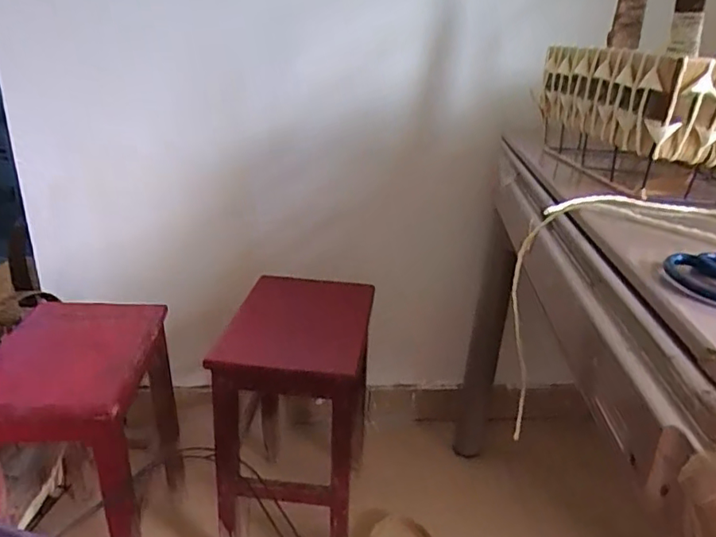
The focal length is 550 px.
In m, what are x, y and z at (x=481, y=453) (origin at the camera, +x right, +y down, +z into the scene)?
(0.307, 0.463, 1.368)

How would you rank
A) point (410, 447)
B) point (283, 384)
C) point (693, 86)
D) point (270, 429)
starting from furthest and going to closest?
point (410, 447), point (270, 429), point (283, 384), point (693, 86)

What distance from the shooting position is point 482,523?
128.8 cm

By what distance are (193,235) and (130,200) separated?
15.8 centimetres

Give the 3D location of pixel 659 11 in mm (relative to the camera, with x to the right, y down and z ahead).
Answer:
(467, -398, 866)

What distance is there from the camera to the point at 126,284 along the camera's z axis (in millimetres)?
1474

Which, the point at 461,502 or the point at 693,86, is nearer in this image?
the point at 693,86

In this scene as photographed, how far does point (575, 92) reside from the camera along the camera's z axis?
741 mm

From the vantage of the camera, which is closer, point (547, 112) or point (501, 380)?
point (547, 112)

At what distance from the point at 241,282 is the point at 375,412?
0.484 metres

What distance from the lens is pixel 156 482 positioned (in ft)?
3.693

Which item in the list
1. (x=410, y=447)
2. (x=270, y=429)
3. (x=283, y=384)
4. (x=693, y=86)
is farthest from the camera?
(x=410, y=447)

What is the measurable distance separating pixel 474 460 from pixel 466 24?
39.23 inches

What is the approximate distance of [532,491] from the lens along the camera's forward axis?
1.281m

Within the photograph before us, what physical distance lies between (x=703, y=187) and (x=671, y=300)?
0.488m

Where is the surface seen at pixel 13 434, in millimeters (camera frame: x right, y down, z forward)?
(-466, 225, 751)

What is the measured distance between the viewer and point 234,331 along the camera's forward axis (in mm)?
1041

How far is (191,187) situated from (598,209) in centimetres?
89.2

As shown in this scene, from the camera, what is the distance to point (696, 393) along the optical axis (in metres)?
0.316

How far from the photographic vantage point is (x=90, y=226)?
1362 mm

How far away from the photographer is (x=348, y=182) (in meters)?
1.237

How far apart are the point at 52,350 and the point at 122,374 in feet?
0.470

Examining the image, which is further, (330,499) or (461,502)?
(461,502)
